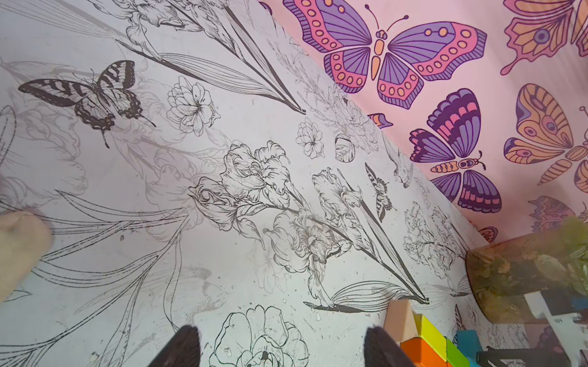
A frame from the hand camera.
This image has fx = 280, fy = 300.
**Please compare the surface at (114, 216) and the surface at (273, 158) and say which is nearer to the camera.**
The surface at (114, 216).

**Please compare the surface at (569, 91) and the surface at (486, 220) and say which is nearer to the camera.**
The surface at (569, 91).

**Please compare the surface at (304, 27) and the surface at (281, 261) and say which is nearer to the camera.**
The surface at (281, 261).

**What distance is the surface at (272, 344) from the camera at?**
25.4 cm.

